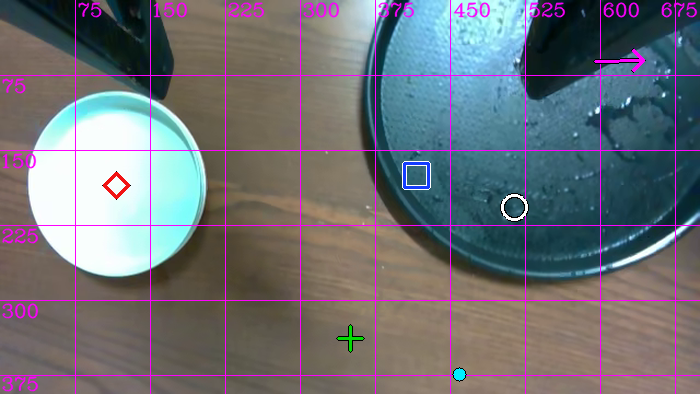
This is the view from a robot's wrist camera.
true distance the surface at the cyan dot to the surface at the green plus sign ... 12.4 cm
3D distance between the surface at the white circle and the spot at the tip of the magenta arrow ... 18.5 cm
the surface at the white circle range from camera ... 35.8 cm
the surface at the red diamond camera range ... 38.2 cm
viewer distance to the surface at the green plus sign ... 38.5 cm
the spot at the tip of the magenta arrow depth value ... 34.0 cm
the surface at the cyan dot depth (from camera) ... 37.9 cm
